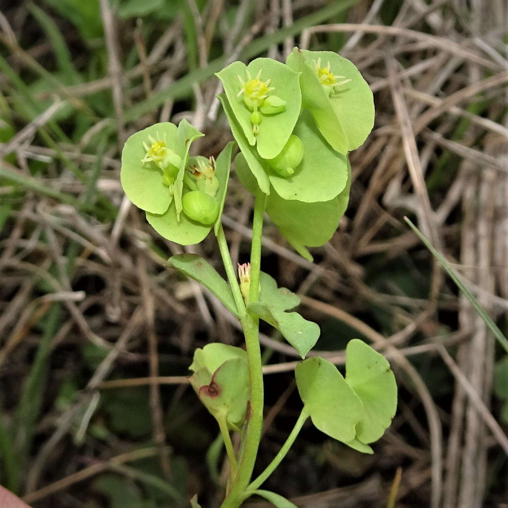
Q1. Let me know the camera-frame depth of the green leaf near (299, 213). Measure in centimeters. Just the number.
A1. 7.2

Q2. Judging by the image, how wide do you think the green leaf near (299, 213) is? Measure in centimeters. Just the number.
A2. 1.1

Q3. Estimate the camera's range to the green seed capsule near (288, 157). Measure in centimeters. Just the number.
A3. 6.6

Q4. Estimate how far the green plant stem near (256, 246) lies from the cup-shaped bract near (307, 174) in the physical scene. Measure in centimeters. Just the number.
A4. 0.8

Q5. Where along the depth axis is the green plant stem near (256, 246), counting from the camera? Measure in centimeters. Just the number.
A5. 6.9

